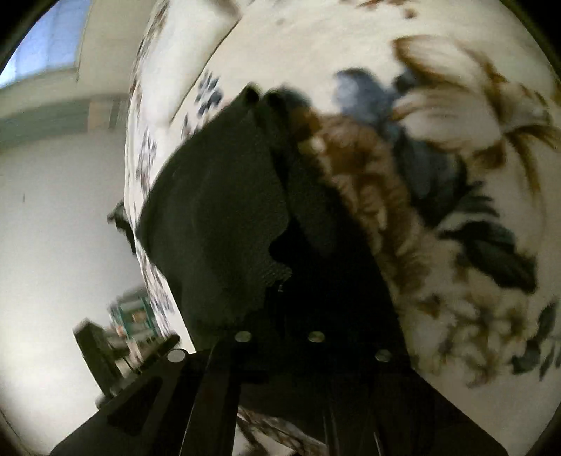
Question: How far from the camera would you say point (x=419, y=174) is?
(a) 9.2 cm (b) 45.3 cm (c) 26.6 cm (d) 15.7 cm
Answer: a

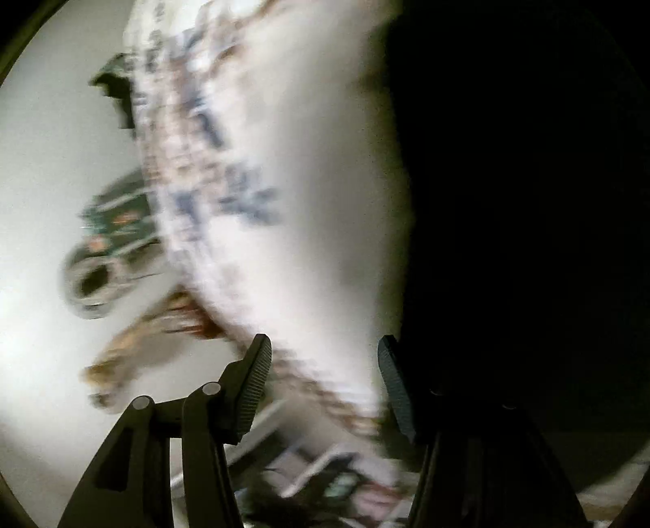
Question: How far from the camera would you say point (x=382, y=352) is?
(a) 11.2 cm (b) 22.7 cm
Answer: a

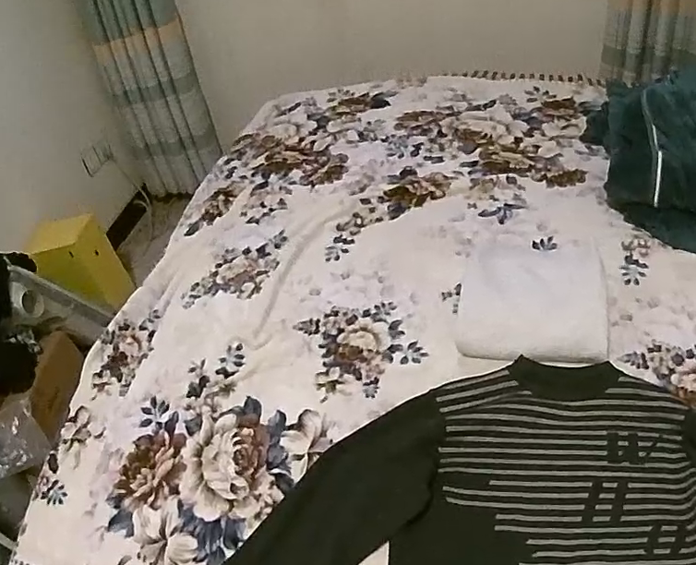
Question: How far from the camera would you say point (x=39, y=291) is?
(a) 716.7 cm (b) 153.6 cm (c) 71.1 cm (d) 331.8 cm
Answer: b

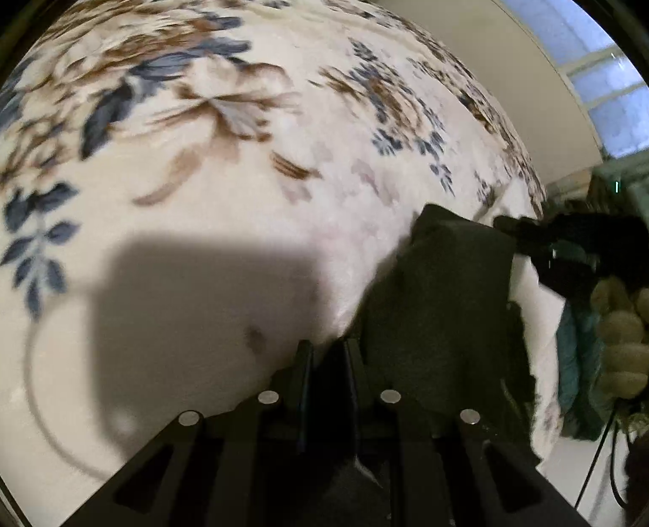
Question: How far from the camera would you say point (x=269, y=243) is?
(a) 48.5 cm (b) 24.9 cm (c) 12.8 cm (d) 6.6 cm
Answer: c

